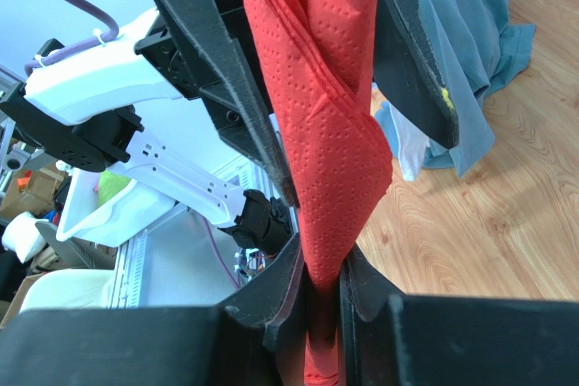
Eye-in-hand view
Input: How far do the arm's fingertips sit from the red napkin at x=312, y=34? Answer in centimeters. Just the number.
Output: 9.1
